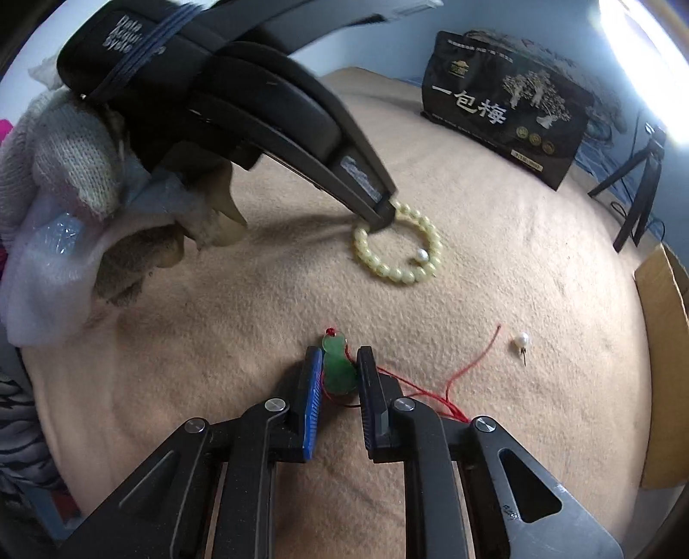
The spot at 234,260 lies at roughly 15.8 centimeters from the camera.
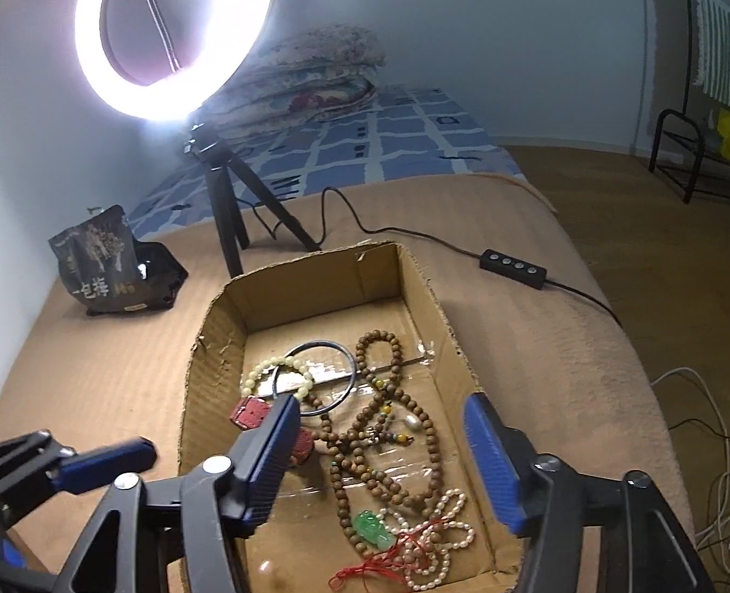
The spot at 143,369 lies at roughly 30.2 centimeters from the camera.
